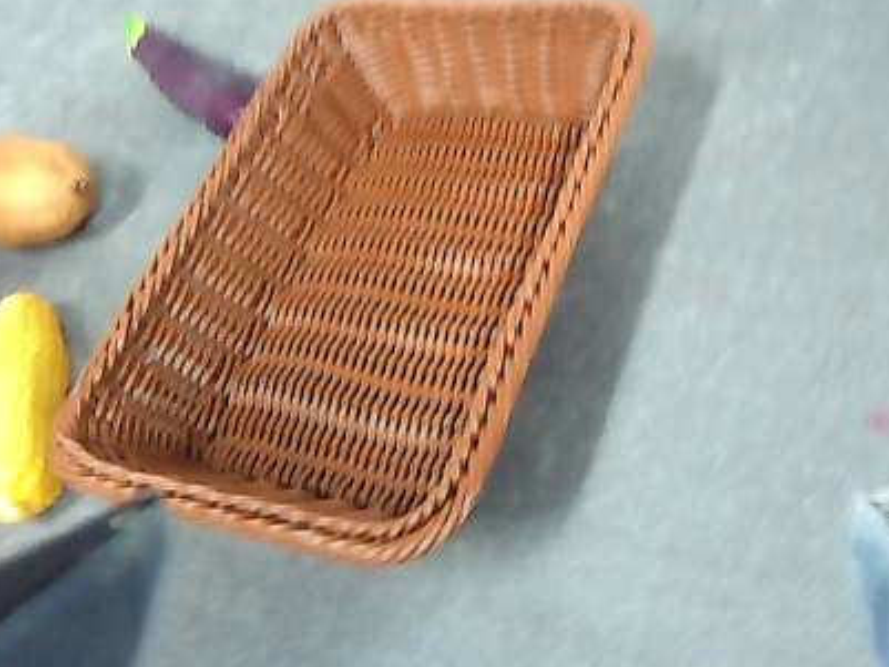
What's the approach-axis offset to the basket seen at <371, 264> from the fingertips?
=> Something like 13.9 inches.
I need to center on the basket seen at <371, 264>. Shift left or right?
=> Left, that's it.
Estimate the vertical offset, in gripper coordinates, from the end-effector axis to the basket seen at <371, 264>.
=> It's 3.0 inches down.
